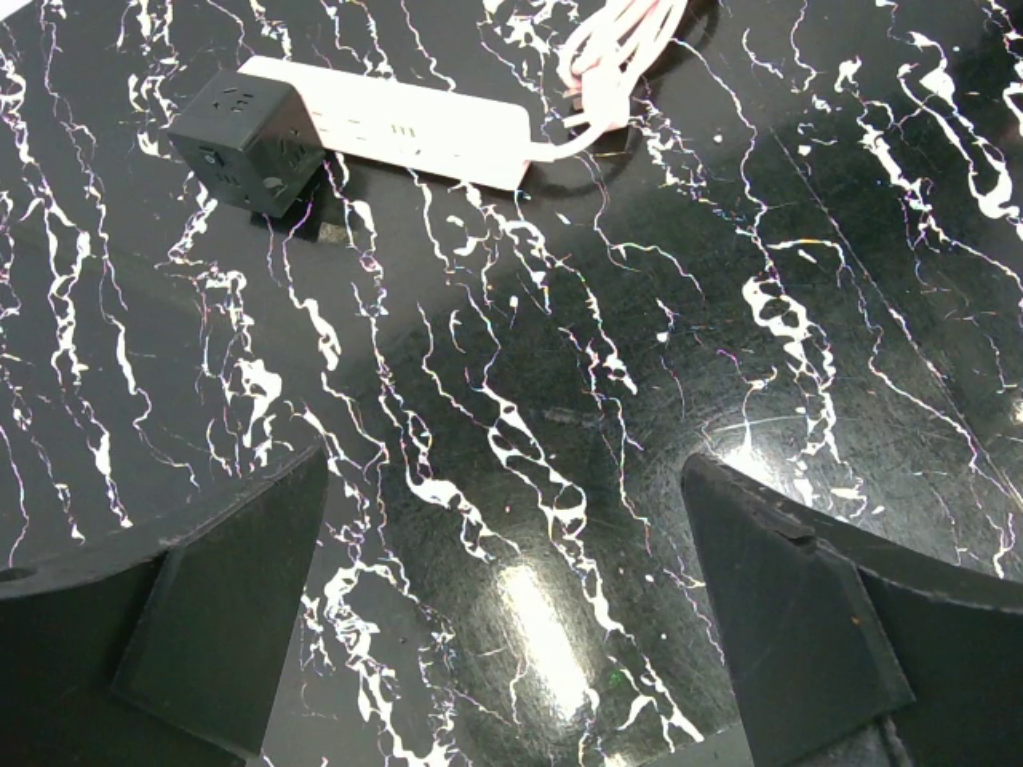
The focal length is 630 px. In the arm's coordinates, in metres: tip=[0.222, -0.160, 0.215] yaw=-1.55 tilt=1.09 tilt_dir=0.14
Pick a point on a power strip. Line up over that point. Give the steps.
Power strip: pixel (424, 128)
Where the gripper would land: (584, 501)
Offset right in the image ≈ -0.089 m
Offset up in the image ≈ 0.215 m
Image right, in the arm's axes = (cos(yaw), sin(yaw)) = (cos(-1.55), sin(-1.55)) = (0.021, -1.000)
Image up, in the arm's axes = (-sin(yaw), cos(yaw)) = (1.000, 0.021)
Move = offset right · image right + offset up · image up = -0.089 · (0.021, -1.000) + 0.215 · (1.000, 0.021) = (0.213, 0.094) m
Target = tip + move = (0.222, -0.160) + (0.213, 0.094) = (0.435, -0.066) m
Distance to move = √(0.213² + 0.094²) = 0.233 m
Already lined up (within 0.02 m)? 0.233 ≥ 0.02, so no
